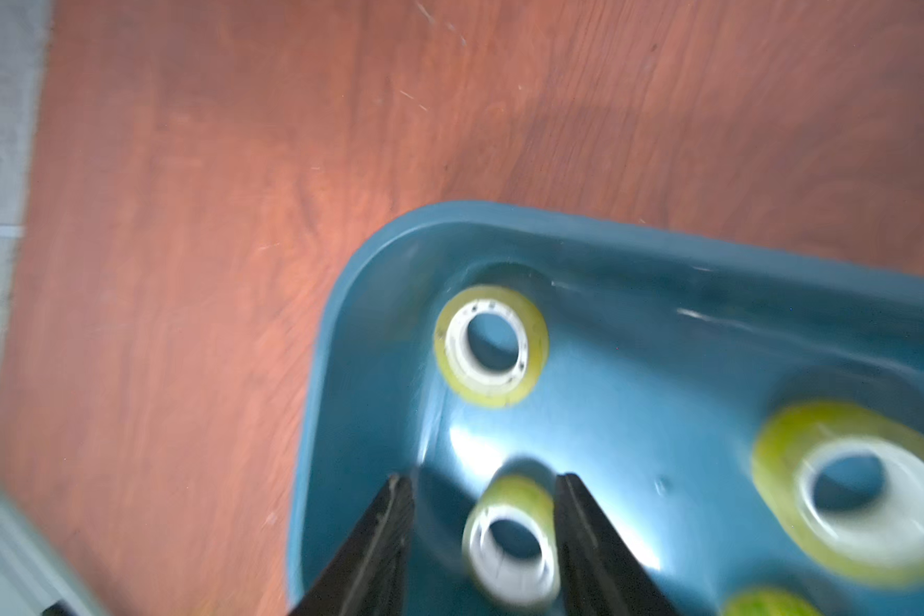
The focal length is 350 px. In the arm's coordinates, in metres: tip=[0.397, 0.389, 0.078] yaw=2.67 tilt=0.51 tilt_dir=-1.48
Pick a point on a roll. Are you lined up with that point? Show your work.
Roll: at (896, 543)
Spot straight below the gripper: (532, 417)
Error right in the picture ≈ 0.116 m
Error up in the picture ≈ -0.017 m
Picture right, in the arm's axes = (cos(yaw), sin(yaw)) = (cos(2.67), sin(2.67)) = (-0.891, 0.454)
Picture up, in the arm's axes = (-sin(yaw), cos(yaw)) = (-0.454, -0.891)
Move = error right · picture right + error up · picture up = 0.116 · (-0.891, 0.454) + (-0.017) · (-0.454, -0.891) = (-0.096, 0.068) m
Target = tip + move = (0.397, 0.389) + (-0.096, 0.068) = (0.301, 0.457) m
Distance to move = √((-0.096)² + 0.068²) = 0.118 m
Lined up (within 0.02 m)? 0.118 ≥ 0.02, so no
